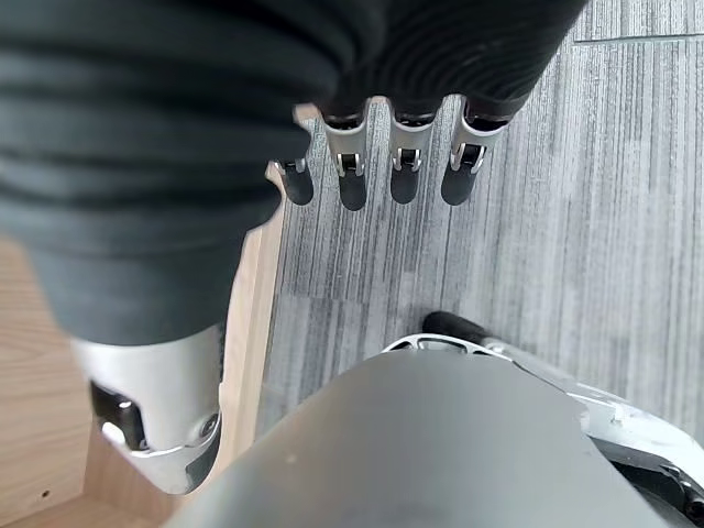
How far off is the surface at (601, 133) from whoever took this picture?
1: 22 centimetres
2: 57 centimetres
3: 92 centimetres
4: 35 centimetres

2

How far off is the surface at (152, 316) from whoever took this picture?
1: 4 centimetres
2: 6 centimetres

2

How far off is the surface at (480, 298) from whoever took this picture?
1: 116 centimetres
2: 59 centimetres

2

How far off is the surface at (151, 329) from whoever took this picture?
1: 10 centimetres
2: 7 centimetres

2

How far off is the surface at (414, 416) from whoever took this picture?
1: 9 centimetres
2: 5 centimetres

1

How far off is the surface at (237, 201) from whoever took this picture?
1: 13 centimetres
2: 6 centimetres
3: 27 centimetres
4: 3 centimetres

2

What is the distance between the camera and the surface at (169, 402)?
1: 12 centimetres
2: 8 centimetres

2

